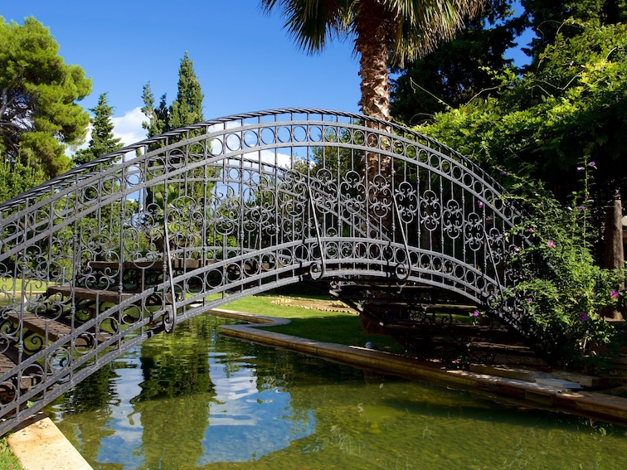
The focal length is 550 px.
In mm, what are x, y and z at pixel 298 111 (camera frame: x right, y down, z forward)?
(-165, -1354, 6059)

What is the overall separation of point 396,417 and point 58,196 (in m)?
4.21

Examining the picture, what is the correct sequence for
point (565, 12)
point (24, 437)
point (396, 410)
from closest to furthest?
point (24, 437) < point (396, 410) < point (565, 12)

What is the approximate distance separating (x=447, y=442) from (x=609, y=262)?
28.0 feet

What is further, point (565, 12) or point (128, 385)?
point (565, 12)

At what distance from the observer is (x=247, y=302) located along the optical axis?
18.2m

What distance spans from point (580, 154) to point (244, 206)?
4814 millimetres

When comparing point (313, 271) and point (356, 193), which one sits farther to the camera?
point (356, 193)

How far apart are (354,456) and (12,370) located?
2.98 m

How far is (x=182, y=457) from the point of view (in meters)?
4.80

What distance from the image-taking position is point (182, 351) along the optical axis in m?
10.0

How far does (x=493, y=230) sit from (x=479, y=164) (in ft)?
3.54

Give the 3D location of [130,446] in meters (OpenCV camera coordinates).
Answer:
(-1.69, 1.96, 4.99)

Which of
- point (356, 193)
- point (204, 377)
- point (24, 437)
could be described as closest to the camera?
point (24, 437)

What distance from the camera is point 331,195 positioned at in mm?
6248

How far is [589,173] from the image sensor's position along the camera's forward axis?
26.2ft

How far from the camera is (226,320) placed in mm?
15503

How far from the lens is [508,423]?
19.9 ft

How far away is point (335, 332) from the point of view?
1132 centimetres

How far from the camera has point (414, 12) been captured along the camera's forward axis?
9.78 m

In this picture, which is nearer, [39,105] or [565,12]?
[565,12]

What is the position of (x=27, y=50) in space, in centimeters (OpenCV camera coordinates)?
(-1478, -954, 2750)

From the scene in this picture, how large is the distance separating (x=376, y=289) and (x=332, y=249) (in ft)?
5.07
